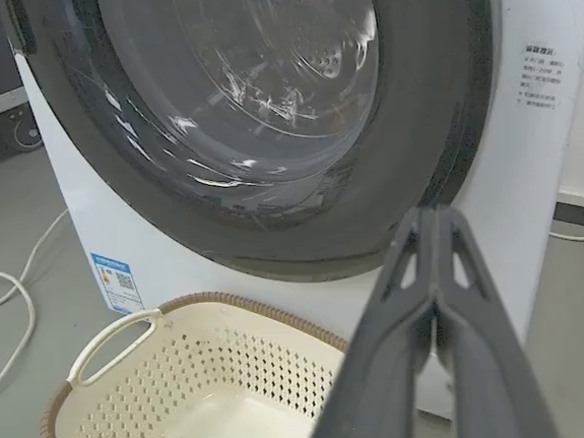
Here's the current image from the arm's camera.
| the spot at x=564, y=286 distance from viewpoint | 79 centimetres |
| estimated depth of the door near x=234, y=36 | 51 centimetres |
